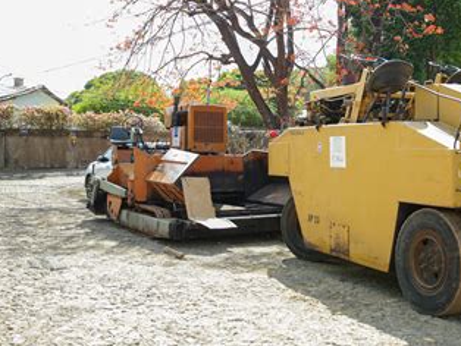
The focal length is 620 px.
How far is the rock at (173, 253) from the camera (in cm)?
827.7
